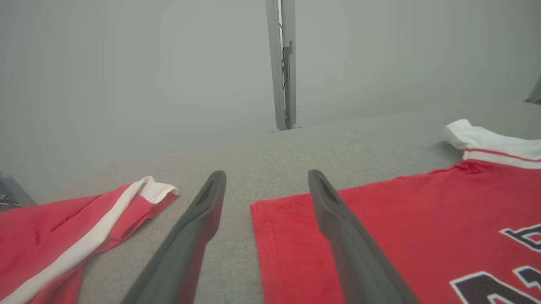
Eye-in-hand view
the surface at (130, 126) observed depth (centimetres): 62
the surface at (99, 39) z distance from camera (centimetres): 49
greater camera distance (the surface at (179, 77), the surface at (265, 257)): surface at (179, 77)
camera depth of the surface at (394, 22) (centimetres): 57
